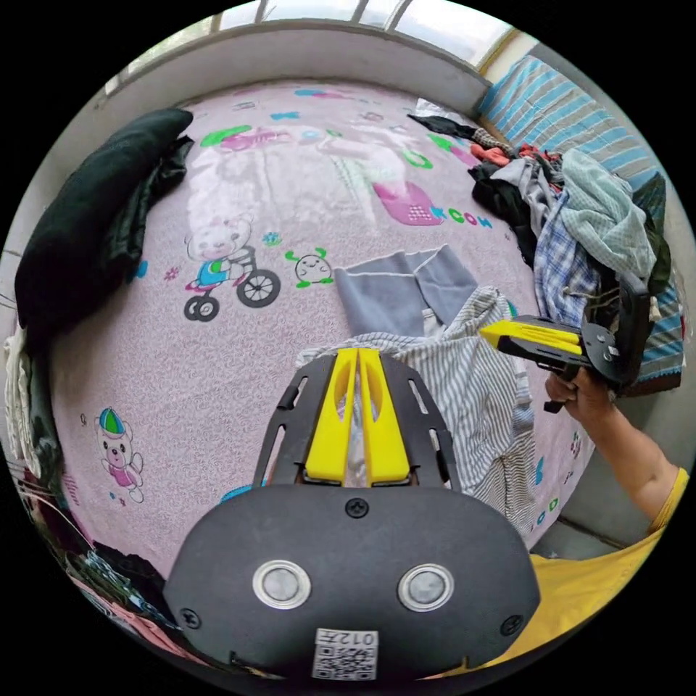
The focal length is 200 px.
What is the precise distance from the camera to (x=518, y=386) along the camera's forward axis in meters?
0.31

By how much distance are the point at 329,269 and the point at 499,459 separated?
462mm

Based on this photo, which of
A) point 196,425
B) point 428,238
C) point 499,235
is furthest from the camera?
point 499,235

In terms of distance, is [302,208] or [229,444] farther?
[302,208]

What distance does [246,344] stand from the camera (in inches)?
9.88

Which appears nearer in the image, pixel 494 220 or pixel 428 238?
pixel 428 238

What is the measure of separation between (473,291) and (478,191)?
0.41 meters

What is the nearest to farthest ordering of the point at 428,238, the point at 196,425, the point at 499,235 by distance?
the point at 196,425, the point at 428,238, the point at 499,235

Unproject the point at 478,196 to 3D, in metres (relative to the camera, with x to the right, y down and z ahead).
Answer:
(0.379, -0.463, 0.422)

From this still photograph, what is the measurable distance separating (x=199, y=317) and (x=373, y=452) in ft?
0.96

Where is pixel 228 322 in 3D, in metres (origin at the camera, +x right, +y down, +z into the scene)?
(-0.168, -0.042, 0.248)

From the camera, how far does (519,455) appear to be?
28.8 cm

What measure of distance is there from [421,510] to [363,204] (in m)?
0.43

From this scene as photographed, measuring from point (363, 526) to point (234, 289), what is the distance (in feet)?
1.00

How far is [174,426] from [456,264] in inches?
20.81

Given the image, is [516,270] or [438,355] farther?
[516,270]

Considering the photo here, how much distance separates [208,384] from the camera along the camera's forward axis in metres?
0.23

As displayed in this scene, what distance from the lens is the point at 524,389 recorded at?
1.013 feet

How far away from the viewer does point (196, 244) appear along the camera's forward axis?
0.25 meters

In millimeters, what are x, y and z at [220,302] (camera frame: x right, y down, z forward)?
(-184, -72, 249)

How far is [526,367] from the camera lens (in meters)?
0.36

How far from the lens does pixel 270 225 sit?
0.925 ft
